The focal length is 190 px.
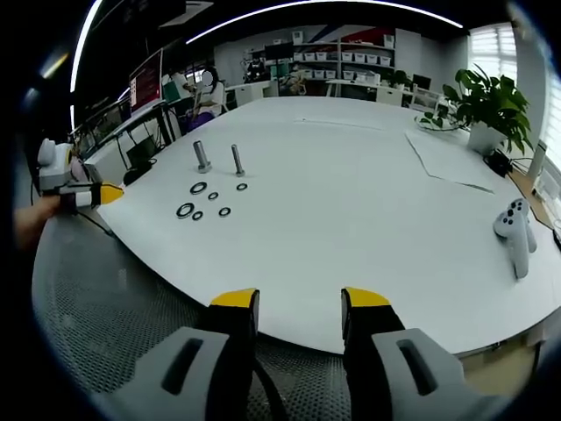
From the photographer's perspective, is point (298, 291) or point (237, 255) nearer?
point (298, 291)

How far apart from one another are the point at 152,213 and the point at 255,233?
0.743 feet

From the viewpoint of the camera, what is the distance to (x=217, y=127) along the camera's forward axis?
633 millimetres

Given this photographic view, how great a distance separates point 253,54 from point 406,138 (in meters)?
5.763

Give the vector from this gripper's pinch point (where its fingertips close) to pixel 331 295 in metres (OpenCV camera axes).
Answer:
(0.026, 0.027, 0.032)

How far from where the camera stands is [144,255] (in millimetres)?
204

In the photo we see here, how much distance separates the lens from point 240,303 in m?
0.085

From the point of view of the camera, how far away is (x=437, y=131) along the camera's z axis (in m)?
0.511

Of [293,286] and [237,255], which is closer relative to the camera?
[293,286]

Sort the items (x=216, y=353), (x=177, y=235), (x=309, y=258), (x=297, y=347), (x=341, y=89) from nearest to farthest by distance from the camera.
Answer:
(x=216, y=353) < (x=297, y=347) < (x=309, y=258) < (x=177, y=235) < (x=341, y=89)

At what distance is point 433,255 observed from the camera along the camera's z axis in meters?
0.171

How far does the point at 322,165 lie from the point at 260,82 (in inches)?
149.10

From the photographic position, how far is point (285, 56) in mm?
2911

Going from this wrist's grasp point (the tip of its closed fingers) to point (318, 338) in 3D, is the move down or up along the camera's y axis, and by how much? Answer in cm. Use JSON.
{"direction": "down", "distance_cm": 5.6}

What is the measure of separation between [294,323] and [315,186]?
0.670 feet

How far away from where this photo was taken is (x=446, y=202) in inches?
9.23

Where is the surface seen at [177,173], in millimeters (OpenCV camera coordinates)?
(-279, -86, 382)

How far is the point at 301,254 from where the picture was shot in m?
0.198

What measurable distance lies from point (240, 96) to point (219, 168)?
3.527m

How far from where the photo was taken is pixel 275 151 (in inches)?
15.72

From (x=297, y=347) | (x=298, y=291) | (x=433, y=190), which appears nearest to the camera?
(x=297, y=347)

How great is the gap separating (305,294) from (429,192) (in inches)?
10.62

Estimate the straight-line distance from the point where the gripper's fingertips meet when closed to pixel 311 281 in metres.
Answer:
0.048

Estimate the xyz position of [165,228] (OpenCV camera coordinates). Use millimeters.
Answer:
(-204, 32, 245)

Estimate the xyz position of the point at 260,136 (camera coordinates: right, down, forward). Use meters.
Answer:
(-0.087, -0.201, 0.484)

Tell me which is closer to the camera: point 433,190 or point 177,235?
point 177,235

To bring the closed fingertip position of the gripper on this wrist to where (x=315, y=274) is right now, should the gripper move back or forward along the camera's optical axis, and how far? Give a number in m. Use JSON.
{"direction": "forward", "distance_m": 0.051}
